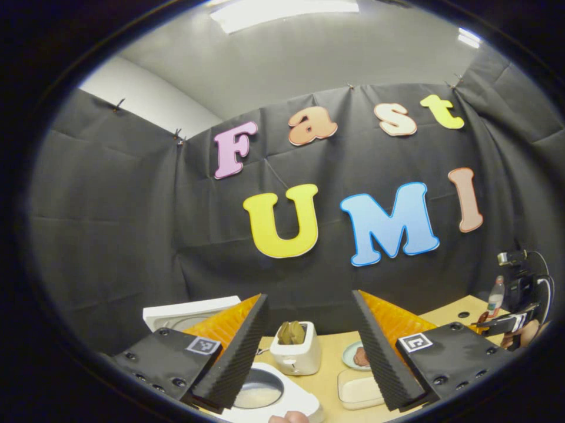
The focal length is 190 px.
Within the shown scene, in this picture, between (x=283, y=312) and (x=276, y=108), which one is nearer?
(x=283, y=312)

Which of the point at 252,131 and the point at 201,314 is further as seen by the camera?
the point at 252,131

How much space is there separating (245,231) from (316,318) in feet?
1.813

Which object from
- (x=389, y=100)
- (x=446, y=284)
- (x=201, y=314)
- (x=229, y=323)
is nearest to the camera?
(x=229, y=323)

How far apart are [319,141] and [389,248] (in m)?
0.603

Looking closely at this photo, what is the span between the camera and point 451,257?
512 millimetres

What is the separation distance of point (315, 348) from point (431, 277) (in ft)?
1.808

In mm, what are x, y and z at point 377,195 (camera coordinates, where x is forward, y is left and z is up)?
(659, -366, 73)

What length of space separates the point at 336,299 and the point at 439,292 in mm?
463

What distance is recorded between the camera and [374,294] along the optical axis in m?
0.610

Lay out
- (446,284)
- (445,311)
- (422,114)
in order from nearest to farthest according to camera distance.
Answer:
(445,311) < (446,284) < (422,114)

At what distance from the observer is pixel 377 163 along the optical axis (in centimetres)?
67.2

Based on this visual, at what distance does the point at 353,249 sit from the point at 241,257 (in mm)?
490

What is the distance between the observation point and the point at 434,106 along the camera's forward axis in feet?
1.880

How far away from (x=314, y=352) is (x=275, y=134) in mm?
1069

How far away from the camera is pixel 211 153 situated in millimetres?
1011

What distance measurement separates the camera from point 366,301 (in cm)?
11.8

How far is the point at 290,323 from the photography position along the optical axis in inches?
23.02

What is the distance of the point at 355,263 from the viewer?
2.167ft

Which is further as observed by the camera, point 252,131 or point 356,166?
point 252,131

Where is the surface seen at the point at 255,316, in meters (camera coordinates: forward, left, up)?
(0.115, 0.022, -0.085)

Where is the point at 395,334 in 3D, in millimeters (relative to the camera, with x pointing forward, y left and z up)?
(68, -59, -78)

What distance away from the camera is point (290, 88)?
1805 millimetres
